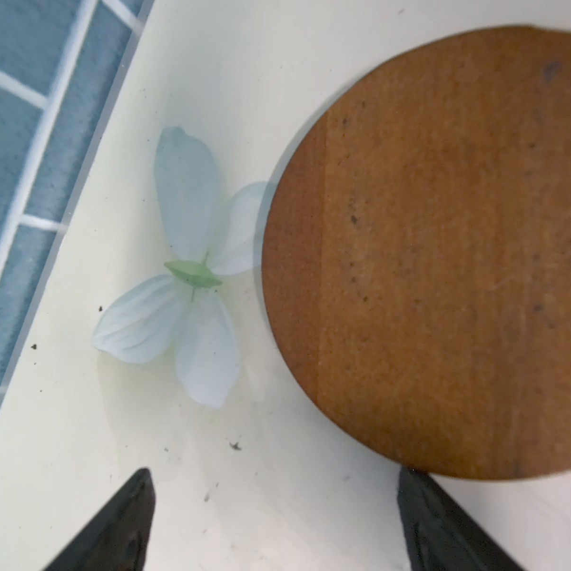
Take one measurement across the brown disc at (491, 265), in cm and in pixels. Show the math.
Real size ~ 11.2 cm
Edge pixels: (491, 28), (491, 479)
Size in the image = 479 - 28 = 451 px
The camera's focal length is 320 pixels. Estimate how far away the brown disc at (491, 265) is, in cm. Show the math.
Distance = focal length * real size / size in the image = 320 * 11.2 / 451 = 7.9 cm
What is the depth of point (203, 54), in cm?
14.2
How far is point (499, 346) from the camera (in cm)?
8.2
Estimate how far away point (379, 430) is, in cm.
9.3
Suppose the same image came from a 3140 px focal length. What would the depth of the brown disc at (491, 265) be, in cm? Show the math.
Distance = focal length * real size / size in the image = 3140 * 11.2 / 451 = 78.0 cm
